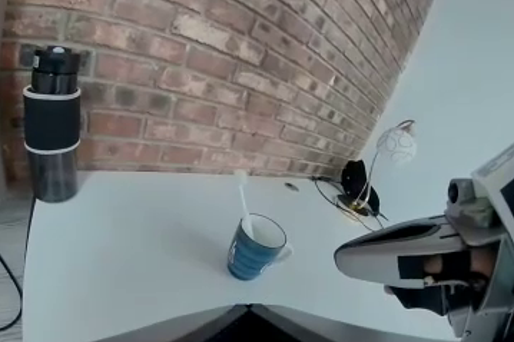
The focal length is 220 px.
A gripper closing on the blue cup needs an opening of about 9.9 cm.
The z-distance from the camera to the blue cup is 30.3 cm.
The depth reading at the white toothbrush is 32.2 cm.
